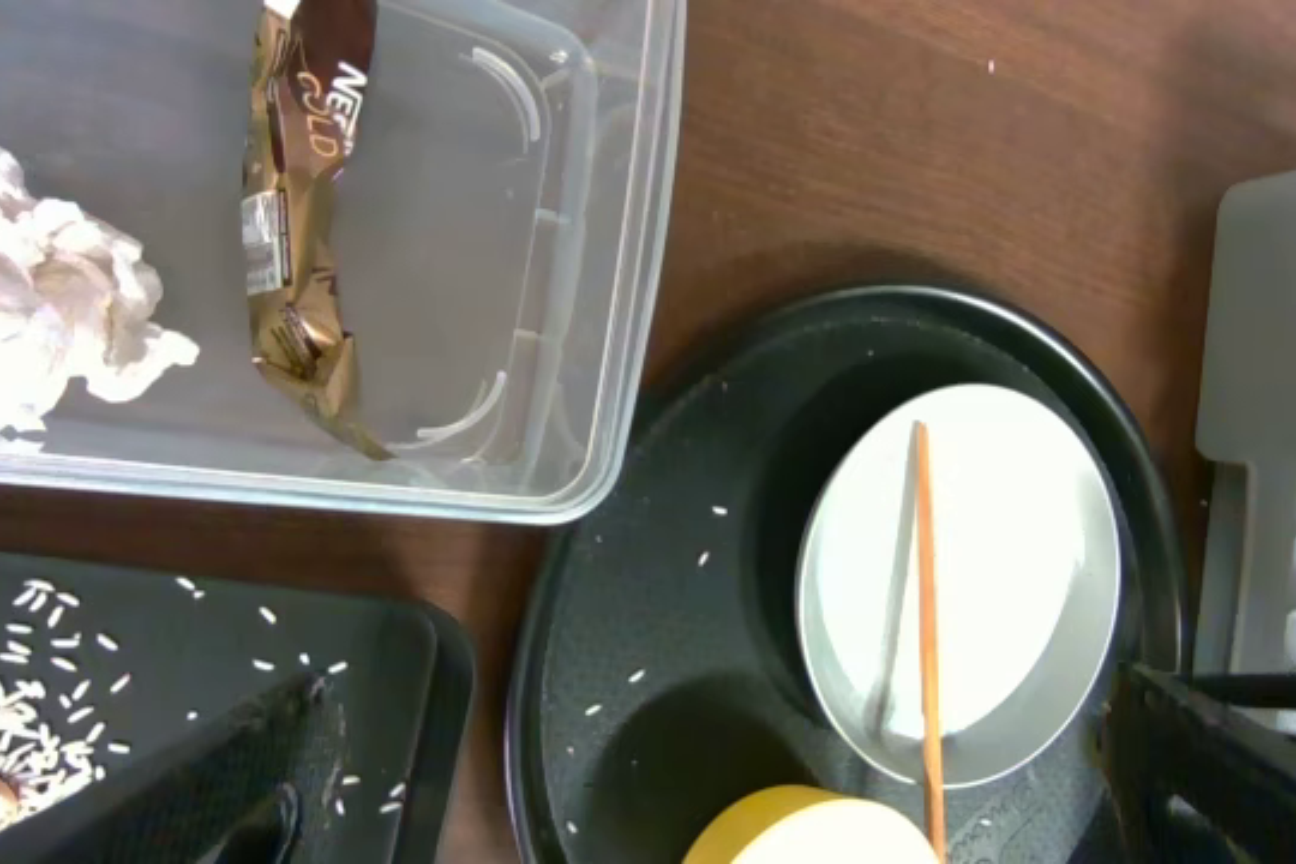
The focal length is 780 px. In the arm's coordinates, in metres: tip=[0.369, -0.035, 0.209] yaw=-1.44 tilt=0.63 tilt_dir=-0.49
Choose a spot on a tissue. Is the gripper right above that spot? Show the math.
Tissue: pixel (58, 279)
Where the gripper would land: (501, 540)
Offset right in the image ~ -0.123 m
Offset up in the image ~ 0.078 m
Image right, in the arm's axes = (cos(yaw), sin(yaw)) = (cos(-1.44), sin(-1.44)) = (0.130, -0.991)
Image up, in the arm's axes = (-sin(yaw), cos(yaw)) = (0.991, 0.130)
Move = offset right * image right + offset up * image up = -0.123 * (0.130, -0.991) + 0.078 * (0.991, 0.130) = (0.061, 0.132) m
New position = tip + move = (0.369, -0.035) + (0.061, 0.132) = (0.430, 0.097) m
Length of the move = sqrt(0.061**2 + 0.132**2) = 0.145 m
Lined up (within 0.02 m)? 0.145 >= 0.02, so no
